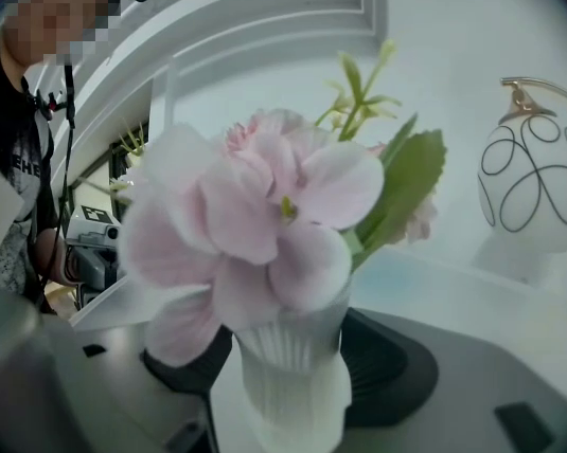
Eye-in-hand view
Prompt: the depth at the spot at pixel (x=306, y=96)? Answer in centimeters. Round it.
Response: around 48 centimeters

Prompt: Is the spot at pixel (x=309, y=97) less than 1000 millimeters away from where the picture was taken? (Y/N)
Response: Y

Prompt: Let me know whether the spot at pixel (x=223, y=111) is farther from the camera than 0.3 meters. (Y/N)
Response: Y

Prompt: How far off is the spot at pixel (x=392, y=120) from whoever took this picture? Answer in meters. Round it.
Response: around 0.43 meters

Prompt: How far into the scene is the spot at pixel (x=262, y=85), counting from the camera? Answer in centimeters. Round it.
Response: around 49 centimeters

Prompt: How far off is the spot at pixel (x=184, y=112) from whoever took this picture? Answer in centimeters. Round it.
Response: around 56 centimeters

